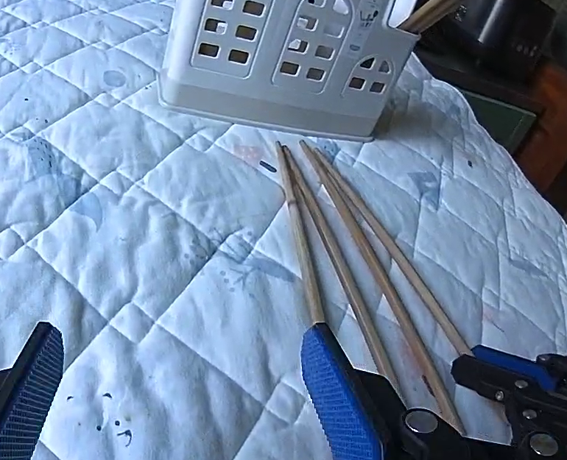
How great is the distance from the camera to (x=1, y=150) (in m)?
0.236

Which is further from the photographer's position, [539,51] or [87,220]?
[539,51]

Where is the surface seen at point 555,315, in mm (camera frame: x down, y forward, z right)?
(71, 328, 233)

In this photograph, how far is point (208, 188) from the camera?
10.91 inches

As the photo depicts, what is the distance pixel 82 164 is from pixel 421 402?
239mm

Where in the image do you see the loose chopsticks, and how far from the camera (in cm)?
(333, 254), 27.3 cm

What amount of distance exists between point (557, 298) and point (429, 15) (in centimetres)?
25.7

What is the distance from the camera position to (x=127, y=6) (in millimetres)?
459

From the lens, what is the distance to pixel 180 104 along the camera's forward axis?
0.328m

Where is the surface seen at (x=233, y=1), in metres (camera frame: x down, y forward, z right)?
(-0.153, 0.278, -0.028)

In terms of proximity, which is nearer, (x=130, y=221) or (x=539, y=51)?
(x=130, y=221)

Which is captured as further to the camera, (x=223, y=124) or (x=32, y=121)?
(x=223, y=124)

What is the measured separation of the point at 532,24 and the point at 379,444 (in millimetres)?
1151

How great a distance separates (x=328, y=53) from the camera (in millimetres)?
325

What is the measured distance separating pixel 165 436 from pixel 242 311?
7.6 cm

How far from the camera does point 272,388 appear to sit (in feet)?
0.653

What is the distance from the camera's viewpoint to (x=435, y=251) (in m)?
0.322

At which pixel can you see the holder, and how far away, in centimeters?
(289, 48), 31.3 centimeters

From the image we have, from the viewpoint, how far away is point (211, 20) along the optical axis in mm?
290
